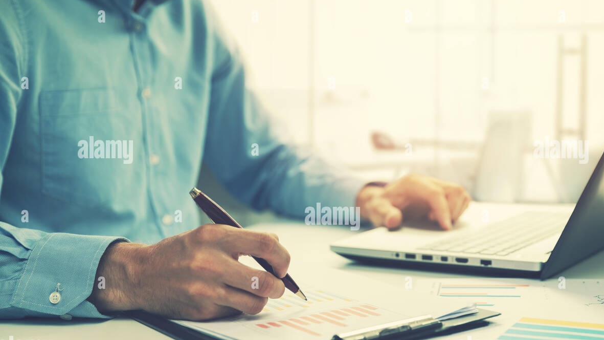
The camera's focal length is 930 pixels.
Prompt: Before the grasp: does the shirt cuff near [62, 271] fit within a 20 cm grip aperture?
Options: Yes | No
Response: Yes

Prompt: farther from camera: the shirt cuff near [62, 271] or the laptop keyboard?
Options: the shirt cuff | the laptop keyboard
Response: the laptop keyboard

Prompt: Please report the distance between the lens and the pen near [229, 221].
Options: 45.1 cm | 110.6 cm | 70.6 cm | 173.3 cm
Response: 70.6 cm

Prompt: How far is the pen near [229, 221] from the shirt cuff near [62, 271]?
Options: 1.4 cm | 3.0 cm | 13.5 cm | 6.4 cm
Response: 13.5 cm

